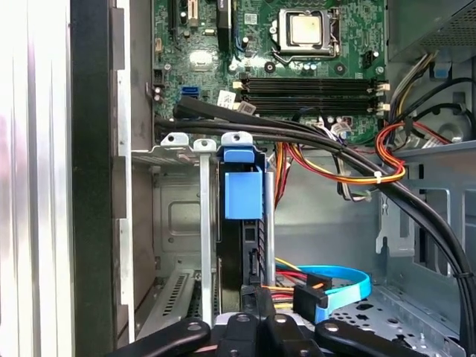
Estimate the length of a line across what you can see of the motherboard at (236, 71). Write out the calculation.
True span ~ 24.1 cm
Opposite edges: (153, 71), (384, 71)
Span in the image = 384 - 153 = 231 px
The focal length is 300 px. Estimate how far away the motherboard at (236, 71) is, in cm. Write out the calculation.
Distance = focal length * true span / span in the image = 300 * 24.1 / 231 = 31.3 cm
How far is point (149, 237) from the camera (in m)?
0.29
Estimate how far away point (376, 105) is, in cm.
30.0
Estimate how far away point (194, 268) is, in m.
0.31
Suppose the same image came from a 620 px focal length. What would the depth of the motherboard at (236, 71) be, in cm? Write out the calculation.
Distance = focal length * true span / span in the image = 620 * 24.1 / 231 = 64.7 cm
